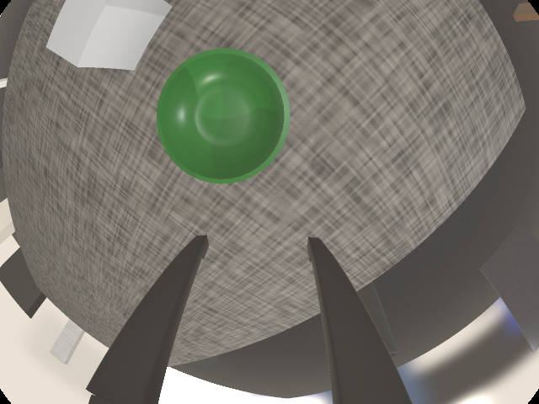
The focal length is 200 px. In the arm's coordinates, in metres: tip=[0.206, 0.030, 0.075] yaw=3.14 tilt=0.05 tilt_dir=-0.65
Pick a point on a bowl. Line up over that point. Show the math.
Bowl: at (223, 115)
Where the gripper would land: (260, 221)
Error right in the image ≈ -0.022 m
Error up in the image ≈ 0.081 m
Image right, in the arm's axes = (cos(yaw), sin(yaw)) = (cos(3.14), sin(3.14)) = (-1.000, 0.002)
Image up, in the arm's axes = (-sin(yaw), cos(yaw)) = (-0.002, -1.000)
Move = error right × image right + error up × image up = -0.022 × (-1.000, 0.002) + 0.081 × (-0.002, -1.000) = (0.022, -0.081) m
Goal = tip + move = (0.206, 0.030) + (0.022, -0.081) = (0.228, -0.051) m
Distance to move = √(0.022² + (-0.081)²) = 0.084 m
Lined up already (within 0.02 m)? 0.084 ≥ 0.02, so no
